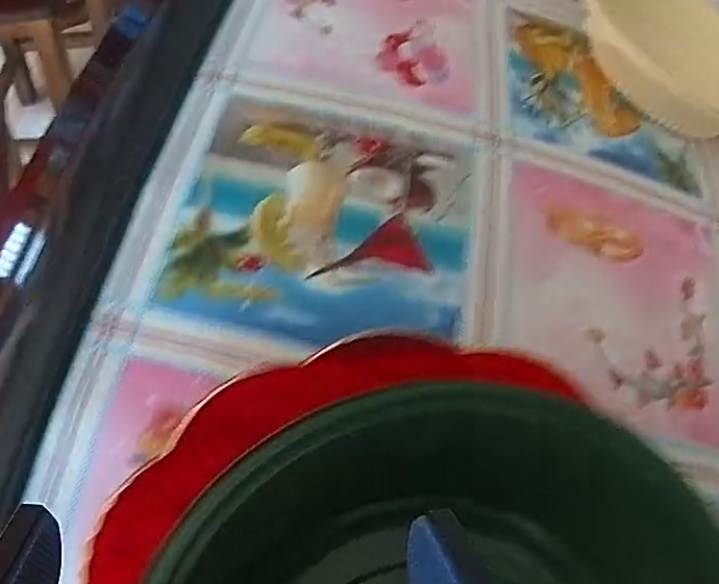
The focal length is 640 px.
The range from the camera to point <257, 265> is 25.7 cm.
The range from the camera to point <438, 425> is 17.3 cm.
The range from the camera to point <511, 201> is 29.9 cm.
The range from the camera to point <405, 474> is 18.7 cm.
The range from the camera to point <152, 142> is 28.0 cm.
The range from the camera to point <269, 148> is 29.0 cm.
